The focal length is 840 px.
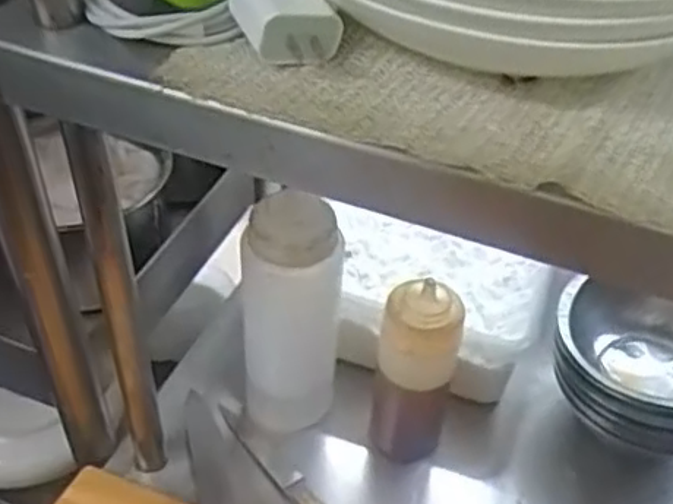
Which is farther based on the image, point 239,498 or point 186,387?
point 186,387

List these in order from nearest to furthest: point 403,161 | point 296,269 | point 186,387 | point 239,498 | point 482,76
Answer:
1. point 403,161
2. point 482,76
3. point 296,269
4. point 239,498
5. point 186,387

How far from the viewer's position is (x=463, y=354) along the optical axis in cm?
71.9

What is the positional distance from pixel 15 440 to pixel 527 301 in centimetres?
57.3

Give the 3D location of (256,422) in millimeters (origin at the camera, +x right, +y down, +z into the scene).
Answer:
(-69, 149, 730)

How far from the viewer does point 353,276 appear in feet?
2.94

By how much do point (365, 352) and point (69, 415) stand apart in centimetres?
26.3

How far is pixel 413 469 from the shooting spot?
2.388 feet

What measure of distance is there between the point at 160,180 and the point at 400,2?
0.44m

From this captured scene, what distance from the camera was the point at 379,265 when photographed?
90.1cm

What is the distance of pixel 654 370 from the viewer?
73.8 centimetres

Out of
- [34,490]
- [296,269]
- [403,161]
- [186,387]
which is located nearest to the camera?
[403,161]

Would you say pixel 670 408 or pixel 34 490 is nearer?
pixel 670 408

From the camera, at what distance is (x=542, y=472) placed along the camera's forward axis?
744 mm

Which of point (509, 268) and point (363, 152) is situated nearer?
point (363, 152)

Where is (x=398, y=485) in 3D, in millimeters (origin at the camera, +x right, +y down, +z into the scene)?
(54, 203, 722)

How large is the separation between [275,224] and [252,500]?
0.809 ft

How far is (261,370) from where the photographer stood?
0.69 metres

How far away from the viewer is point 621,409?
0.66 metres

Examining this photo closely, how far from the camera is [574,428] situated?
29.05 inches

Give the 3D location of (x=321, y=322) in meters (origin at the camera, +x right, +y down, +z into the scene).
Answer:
(-0.012, 0.057, 0.682)

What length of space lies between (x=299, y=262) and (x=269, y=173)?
0.660 feet

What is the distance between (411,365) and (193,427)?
0.23 meters
